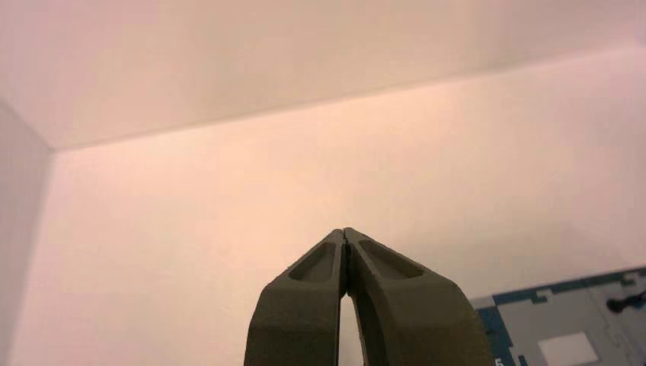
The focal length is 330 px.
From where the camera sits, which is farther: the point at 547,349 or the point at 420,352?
the point at 547,349

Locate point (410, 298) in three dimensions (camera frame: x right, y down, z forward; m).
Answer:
(0.021, 0.027, 0.079)

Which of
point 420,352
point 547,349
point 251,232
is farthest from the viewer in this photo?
point 251,232

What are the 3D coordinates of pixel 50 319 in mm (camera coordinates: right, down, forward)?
(-313, 154, 377)

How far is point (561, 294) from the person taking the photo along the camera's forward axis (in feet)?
1.081

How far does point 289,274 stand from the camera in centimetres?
9.3

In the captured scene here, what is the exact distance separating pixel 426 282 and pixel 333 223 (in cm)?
33.7

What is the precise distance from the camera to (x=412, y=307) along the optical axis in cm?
7.5

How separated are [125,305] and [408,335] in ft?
1.358

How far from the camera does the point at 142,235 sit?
16.80 inches

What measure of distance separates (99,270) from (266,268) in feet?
0.682

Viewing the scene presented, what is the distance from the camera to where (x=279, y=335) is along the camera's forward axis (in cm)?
6.9

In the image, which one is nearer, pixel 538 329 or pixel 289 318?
pixel 289 318

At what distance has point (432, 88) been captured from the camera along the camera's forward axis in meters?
0.529

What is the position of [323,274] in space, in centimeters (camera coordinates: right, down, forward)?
(0.0, 2.5, 9.4)

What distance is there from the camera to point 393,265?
0.098 meters

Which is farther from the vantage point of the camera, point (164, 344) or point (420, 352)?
point (164, 344)

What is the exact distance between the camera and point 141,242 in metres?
0.421

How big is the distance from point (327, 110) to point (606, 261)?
1.319ft

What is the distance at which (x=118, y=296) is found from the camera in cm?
38.8

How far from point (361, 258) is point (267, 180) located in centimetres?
36.7

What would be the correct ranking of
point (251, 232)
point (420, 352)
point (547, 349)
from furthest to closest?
point (251, 232) → point (547, 349) → point (420, 352)

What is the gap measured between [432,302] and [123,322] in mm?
410
